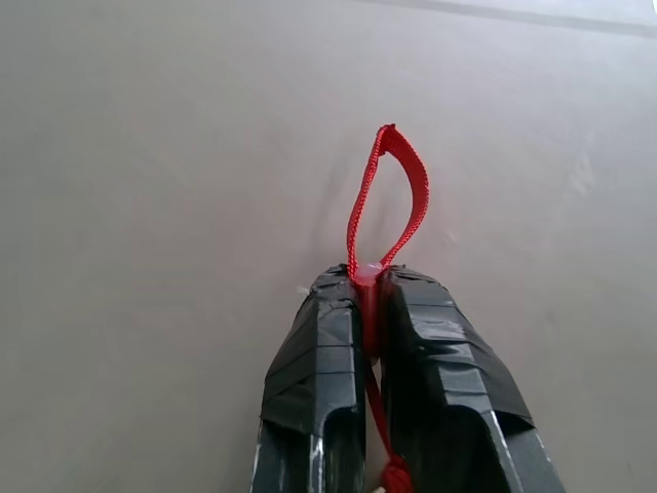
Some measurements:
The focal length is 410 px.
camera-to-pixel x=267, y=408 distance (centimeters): 6.0
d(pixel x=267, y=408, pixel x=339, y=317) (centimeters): 1.8
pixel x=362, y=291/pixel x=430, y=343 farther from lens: pixel x=362, y=291
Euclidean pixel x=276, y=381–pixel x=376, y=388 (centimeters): 2.8
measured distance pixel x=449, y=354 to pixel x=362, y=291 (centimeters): 2.7
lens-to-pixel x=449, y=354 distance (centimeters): 6.3
